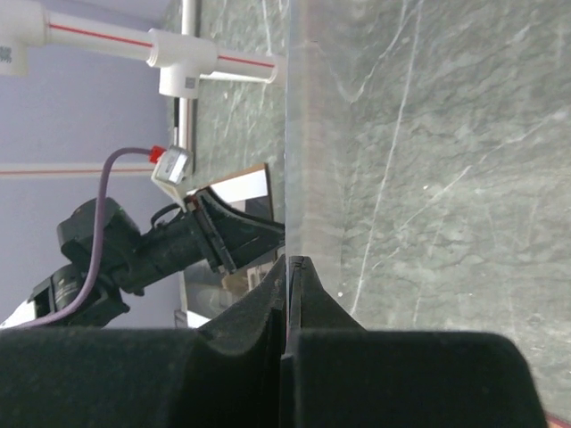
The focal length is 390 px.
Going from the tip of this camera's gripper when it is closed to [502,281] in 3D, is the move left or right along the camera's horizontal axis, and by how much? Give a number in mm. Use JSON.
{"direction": "right", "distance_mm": 164}

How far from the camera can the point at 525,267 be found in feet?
0.89

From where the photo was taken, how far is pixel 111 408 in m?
0.03

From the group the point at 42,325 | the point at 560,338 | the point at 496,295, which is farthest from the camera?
the point at 42,325

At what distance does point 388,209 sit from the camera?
37.9 cm

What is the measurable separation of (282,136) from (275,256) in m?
0.17

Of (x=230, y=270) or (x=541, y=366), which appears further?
(x=230, y=270)

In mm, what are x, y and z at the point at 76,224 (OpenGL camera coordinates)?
(-207, -10, -397)

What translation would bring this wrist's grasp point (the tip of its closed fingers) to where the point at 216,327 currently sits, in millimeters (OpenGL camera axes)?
(-18, -5, 72)

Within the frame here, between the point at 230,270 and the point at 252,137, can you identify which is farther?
the point at 252,137

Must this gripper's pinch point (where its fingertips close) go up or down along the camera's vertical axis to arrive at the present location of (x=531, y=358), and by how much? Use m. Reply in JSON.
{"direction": "down", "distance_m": 0.089}

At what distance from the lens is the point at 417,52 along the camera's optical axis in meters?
0.34

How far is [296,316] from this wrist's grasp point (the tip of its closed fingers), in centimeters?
6.4

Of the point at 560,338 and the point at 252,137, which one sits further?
the point at 252,137

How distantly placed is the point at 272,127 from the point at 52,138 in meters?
0.55

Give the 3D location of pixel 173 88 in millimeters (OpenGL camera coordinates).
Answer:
(-108, 122, -383)

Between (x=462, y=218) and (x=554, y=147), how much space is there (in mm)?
87

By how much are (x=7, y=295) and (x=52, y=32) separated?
666 millimetres

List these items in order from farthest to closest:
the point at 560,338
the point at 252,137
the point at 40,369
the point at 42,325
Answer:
the point at 252,137 > the point at 42,325 > the point at 560,338 > the point at 40,369

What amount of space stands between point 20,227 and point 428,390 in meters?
0.94

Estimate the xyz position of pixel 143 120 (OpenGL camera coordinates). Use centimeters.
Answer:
(-33.3, 22.0, -93.2)

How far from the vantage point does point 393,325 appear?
1.263ft

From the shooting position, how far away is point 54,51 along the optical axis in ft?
2.74

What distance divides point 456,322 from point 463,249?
6.5 cm

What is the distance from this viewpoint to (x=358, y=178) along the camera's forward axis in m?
0.41

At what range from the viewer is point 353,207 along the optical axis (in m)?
0.42

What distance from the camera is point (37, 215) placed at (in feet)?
2.68
